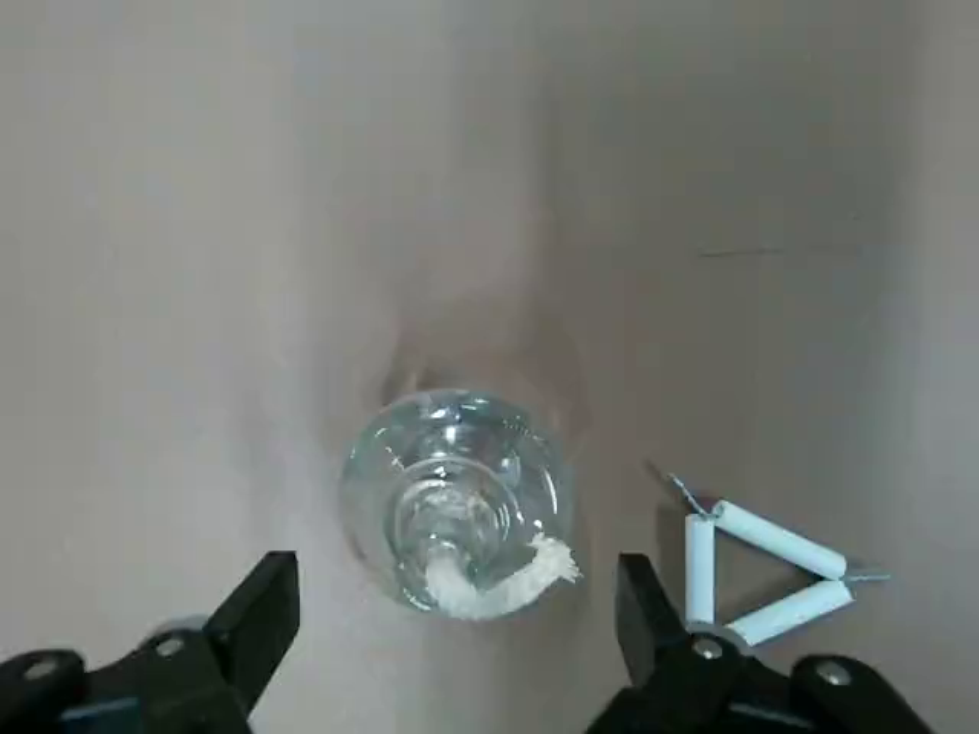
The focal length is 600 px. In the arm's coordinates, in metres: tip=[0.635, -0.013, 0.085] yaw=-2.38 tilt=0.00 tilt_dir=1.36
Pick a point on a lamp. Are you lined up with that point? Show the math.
Lamp: at (453, 499)
Where the gripper would land: (461, 561)
Gap right in the picture ≈ -0.006 m
Gap up in the picture ≈ 0.003 m
Picture right, in the arm's axes = (cos(yaw), sin(yaw)) = (cos(-2.38), sin(-2.38)) = (-0.724, -0.690)
Picture up, in the arm's axes = (-sin(yaw), cos(yaw)) = (0.690, -0.724)
Move = gap right * picture right + gap up * picture up = -0.006 * (-0.724, -0.690) + 0.003 * (0.690, -0.724) = (0.006, 0.002) m
Target = tip + move = (0.635, -0.013) + (0.006, 0.002) = (0.641, -0.011) m
Length of the move = sqrt(0.006^2 + 0.002^2) = 0.006 m
Lined up (within 0.02 m)? 0.006 < 0.02, so yes
